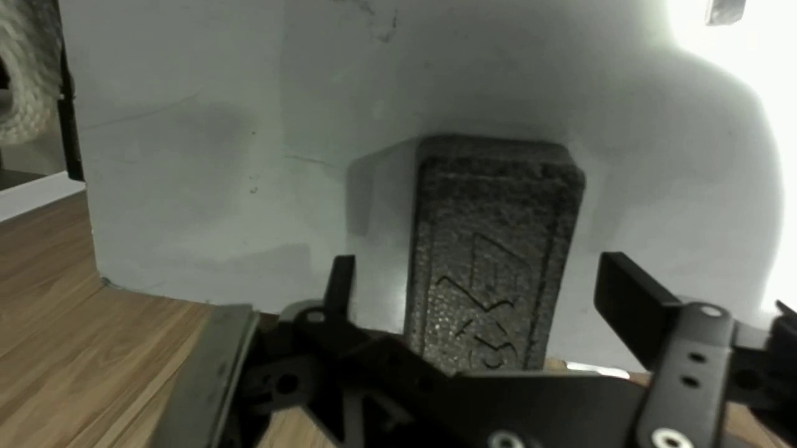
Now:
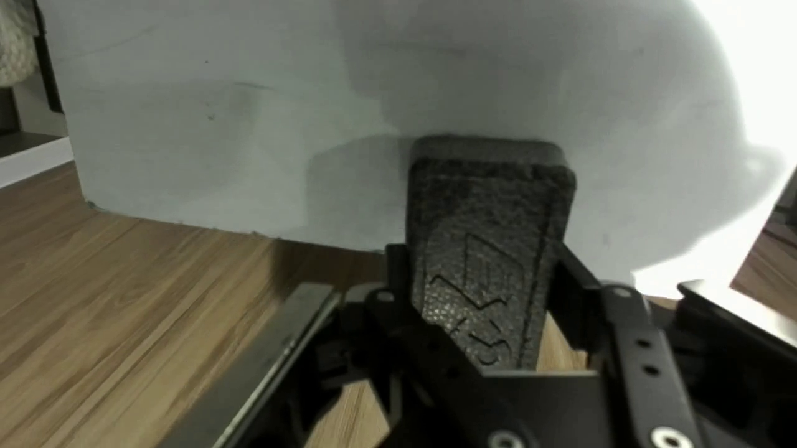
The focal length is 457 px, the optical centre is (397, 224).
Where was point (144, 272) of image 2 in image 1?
[132, 325]
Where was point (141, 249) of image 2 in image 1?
[128, 299]
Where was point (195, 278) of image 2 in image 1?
[187, 331]
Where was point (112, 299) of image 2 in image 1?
[96, 356]
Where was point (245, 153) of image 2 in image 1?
[290, 230]
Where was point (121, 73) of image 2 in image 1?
[155, 142]
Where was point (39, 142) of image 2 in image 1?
[23, 180]
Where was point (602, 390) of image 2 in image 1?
on the gripper
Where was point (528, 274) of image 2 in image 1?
moved
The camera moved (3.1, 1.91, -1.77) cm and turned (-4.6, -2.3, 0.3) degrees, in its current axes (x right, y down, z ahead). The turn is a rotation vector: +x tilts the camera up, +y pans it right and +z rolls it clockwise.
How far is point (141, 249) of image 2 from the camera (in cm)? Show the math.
In image 1: (128, 299)
Lens distortion: small
With the camera's turn undone = (128, 299) rotated by (4.6, 2.3, -0.3) degrees = (155, 262)
Disparity in x = 155 - 141 = 14 px
Pixels from centre = 155 - 397 = -242 px
Depth = (focal length · move right - pixels from centre · move ahead) / disparity = (457 · 3.1 - (-242) · (-1.77)) / 14 = (1416.7 - 428.34) / 14 = 988.36 / 14 = 70.6 cm
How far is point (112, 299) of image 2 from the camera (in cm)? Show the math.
In image 1: (96, 356)
Lens distortion: small
With the camera's turn undone = (96, 356) rotated by (4.6, 2.3, -0.3) degrees = (128, 316)
Disparity in y = 316 - 299 = 17 px
Pixels from centre = 316 - 224 = 92 px
Depth = (focal length · move down - pixels from centre · move ahead) / disparity = (457 · 1.91 - 92 · (-1.77)) / 17 = (872.87 - (-162.84)) / 17 = 1035.71 / 17 = 60.9 cm
